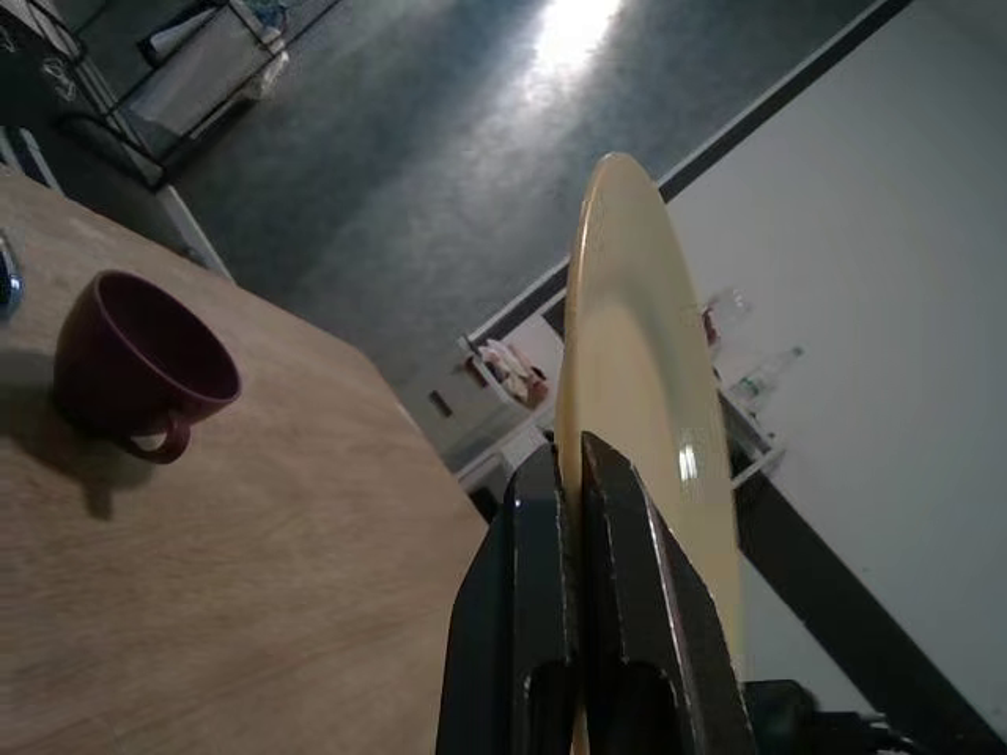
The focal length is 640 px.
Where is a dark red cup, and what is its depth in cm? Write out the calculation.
Pixel: (139, 365)
Endpoints: (71, 308), (191, 426)
Span in pixels = √((191 - 71)² + (426 - 308)²) = 168 px
Real span ≈ 8.4 cm
Distance from the camera = focal length × real span / span in pixels = 640 × 8.4 / 168 = 32.0 cm
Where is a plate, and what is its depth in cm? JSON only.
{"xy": [638, 409], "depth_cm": 19.5}
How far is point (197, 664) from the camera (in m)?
0.308
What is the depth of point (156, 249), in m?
0.593
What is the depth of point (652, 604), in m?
0.070
